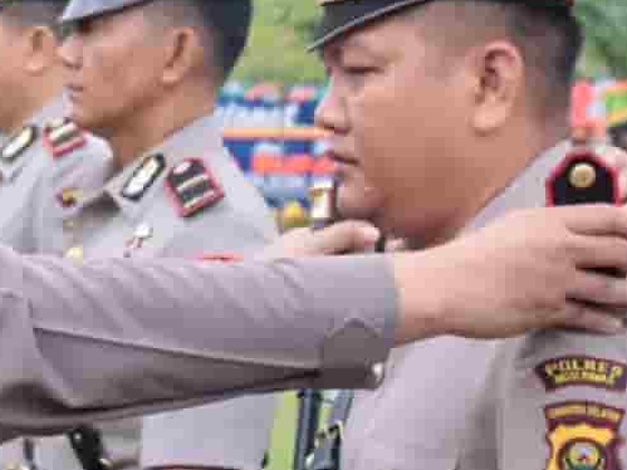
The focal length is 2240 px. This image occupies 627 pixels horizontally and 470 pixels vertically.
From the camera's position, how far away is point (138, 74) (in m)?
5.47

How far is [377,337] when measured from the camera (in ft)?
9.01

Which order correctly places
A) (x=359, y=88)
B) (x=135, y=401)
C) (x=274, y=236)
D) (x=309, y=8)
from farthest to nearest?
1. (x=309, y=8)
2. (x=274, y=236)
3. (x=359, y=88)
4. (x=135, y=401)

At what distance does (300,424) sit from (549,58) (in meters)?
0.94

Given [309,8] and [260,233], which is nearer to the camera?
[260,233]

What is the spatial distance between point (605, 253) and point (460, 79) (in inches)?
21.5

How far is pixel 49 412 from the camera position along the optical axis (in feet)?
9.00

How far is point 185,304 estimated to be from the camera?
2.74 meters

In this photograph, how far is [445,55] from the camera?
3238 mm

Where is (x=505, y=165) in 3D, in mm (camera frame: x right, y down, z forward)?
(277, -102, 3290)

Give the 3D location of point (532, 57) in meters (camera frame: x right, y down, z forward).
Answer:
(0.31, -0.26, 3.28)

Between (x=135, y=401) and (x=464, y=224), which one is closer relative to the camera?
(x=135, y=401)

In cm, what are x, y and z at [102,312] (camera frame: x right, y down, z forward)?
(-26, 9, 273)

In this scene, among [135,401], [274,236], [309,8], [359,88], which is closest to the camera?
[135,401]

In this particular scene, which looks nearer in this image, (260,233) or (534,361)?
(534,361)

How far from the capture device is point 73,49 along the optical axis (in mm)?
5504

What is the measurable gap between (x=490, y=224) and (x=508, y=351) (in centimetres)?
20

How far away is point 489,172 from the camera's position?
3282mm

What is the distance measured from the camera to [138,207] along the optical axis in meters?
5.34

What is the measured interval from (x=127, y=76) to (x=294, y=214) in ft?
11.4

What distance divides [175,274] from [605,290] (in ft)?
1.72

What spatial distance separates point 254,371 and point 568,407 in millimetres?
405

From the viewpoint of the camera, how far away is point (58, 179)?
6243 millimetres
